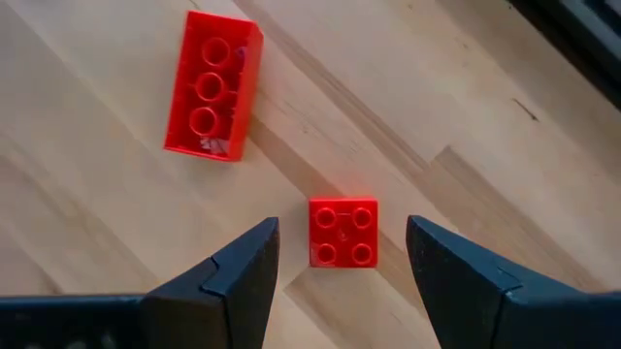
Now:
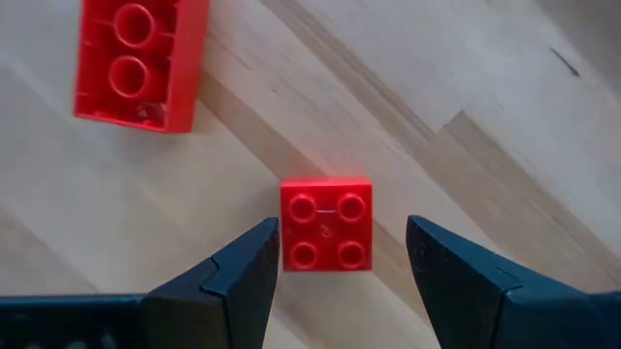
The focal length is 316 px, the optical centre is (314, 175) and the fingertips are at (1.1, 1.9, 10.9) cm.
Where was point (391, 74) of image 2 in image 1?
[393, 118]
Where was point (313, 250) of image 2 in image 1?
[333, 250]
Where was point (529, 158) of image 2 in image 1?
[502, 183]
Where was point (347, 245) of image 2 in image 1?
[358, 246]
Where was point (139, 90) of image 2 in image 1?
[209, 130]
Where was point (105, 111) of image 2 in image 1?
[185, 146]
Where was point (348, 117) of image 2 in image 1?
[361, 151]
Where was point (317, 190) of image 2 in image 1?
[336, 204]
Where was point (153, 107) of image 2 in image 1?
[218, 142]
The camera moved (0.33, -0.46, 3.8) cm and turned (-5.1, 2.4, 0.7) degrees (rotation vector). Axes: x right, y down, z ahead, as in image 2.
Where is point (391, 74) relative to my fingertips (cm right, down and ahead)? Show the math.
Match in image 1: (393, 118)
Lens distortion: small, but the parallax is too slight for a reliable depth
Depth by eye ≈ 12.1 cm
Right of the camera = (x - centre x) · depth / focal length = (391 - 314) · 12.1 / 316 = 2.9 cm
Down from the camera = (y - centre y) · depth / focal length = (74 - 175) · 12.1 / 316 = -3.9 cm
From the fingertips = (right, down, depth) - fingertips = (2.9, -3.9, 12.1) - (1.1, 1.9, 10.9) = (1.8, -5.8, 1.2) cm
Would closing now pinch that exact spot? no
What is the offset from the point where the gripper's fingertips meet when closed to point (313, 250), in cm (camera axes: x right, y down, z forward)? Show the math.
Match in image 1: (333, 250)
Lens distortion: small
Corrected for the turn = (333, 250) rotated by (5.1, -2.4, -0.7) degrees = (320, 221)
Parallax in y = 221 - 250 = -29 px
Pixels from centre = 221 - 175 = 46 px
Depth = (focal length · move down - pixels from centre · move ahead) / parallax = (316 · (-0.46) - 46 · 3.8) / (-29) = (-145.36 - 174.8) / (-29) = -320.16 / (-29) = 11.0 cm
Right of the camera = (x - centre x) · depth / focal length = (313 - 314) · 11.0 / 316 = 0.0 cm
Down from the camera = (y - centre y) · depth / focal length = (250 - 175) · 11.0 / 316 = 2.6 cm
From the fingertips = (right, down, depth) - fingertips = (0.0, 2.6, 11.0) - (1.1, 1.9, 10.9) = (-1.1, 0.7, 0.1) cm
Would closing now pinch that exact spot? yes
